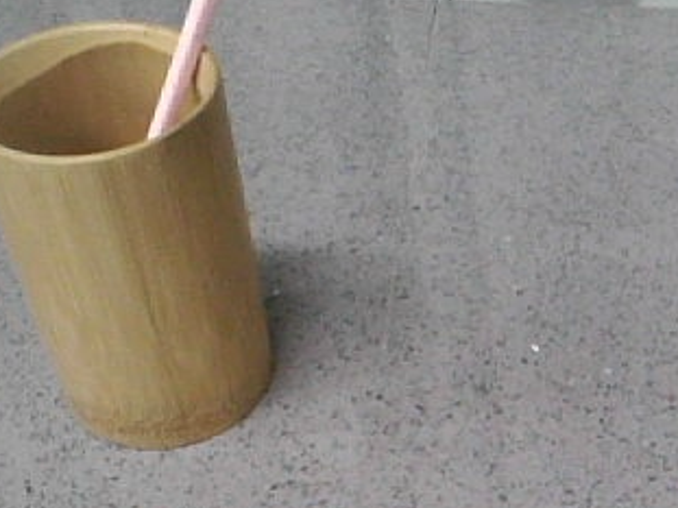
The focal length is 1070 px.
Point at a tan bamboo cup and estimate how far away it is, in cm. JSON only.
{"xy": [127, 227], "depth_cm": 32.5}
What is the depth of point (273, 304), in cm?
45.8
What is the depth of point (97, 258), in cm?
33.1
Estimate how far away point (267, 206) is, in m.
0.508
